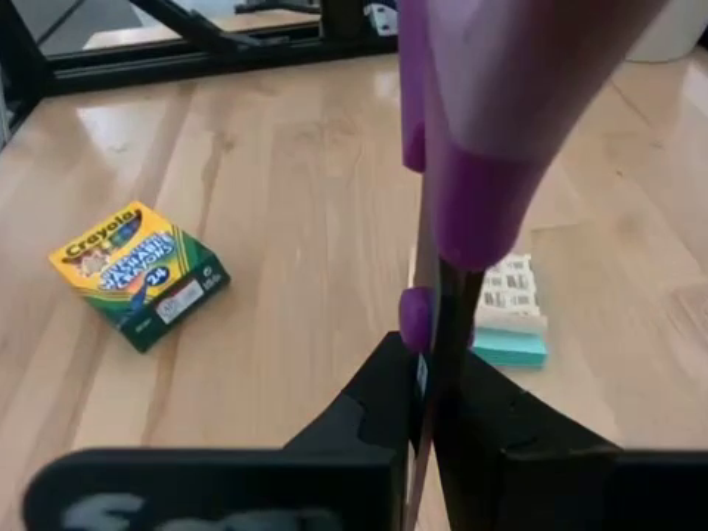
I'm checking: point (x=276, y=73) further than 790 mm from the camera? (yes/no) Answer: No
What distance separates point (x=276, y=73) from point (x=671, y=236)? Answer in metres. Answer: 0.420
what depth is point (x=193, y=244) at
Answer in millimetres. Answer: 308
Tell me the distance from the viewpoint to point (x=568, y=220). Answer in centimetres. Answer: 32.6
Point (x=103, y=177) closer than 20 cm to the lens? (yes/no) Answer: No
